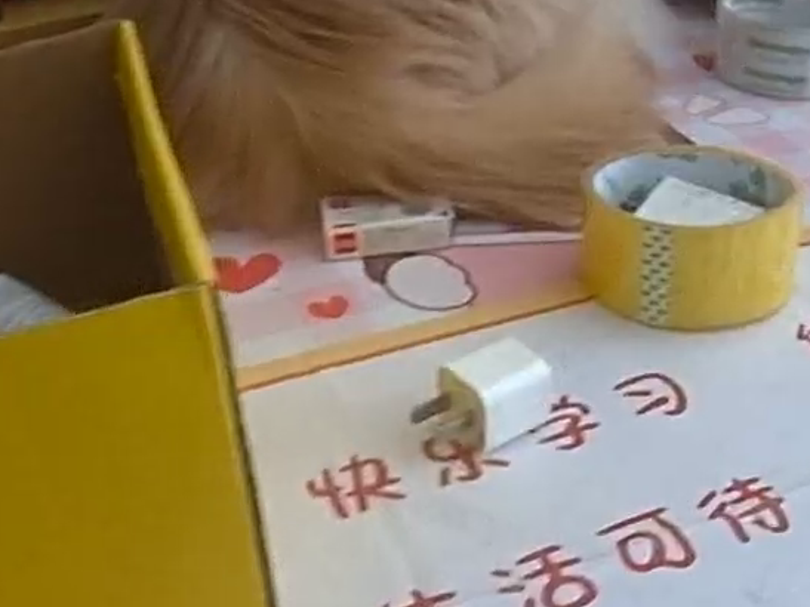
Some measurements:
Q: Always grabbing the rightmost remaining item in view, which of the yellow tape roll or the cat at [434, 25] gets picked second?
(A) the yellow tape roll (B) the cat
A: B
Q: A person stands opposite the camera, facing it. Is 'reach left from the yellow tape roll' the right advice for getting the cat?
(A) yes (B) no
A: B
